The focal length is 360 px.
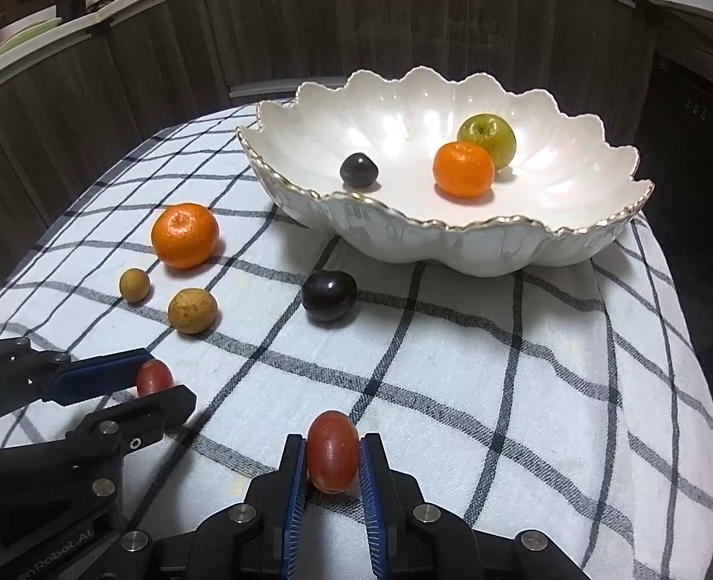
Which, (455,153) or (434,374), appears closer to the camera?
(434,374)

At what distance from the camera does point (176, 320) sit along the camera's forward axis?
0.568 feet

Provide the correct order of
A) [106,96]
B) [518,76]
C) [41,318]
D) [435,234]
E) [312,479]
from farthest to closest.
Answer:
[106,96] → [518,76] → [41,318] → [435,234] → [312,479]

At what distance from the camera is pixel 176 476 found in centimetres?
12.7

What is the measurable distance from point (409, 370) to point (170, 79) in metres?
1.060

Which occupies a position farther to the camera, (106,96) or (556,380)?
(106,96)

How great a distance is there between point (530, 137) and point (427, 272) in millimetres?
195

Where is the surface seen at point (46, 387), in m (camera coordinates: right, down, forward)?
(-0.128, 0.034, 0.103)

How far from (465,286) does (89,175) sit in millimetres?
1083

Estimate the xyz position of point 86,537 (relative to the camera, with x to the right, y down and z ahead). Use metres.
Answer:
(-0.068, 0.059, 0.055)

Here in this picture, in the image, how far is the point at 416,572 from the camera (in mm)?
55

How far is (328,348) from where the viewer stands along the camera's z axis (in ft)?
0.570

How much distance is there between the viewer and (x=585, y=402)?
0.139 m

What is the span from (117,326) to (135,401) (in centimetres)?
10.7

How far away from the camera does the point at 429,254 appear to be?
0.161 meters

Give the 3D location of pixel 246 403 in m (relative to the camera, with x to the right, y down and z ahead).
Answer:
(-0.050, 0.051, 0.153)

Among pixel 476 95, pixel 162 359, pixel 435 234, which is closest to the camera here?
pixel 435 234

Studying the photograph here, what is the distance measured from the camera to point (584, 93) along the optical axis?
1.934 feet

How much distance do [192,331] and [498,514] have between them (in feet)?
0.562

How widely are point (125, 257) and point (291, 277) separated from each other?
0.148 metres

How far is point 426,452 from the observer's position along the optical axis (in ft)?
0.437

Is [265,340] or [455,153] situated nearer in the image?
[265,340]

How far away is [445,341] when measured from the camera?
0.562ft
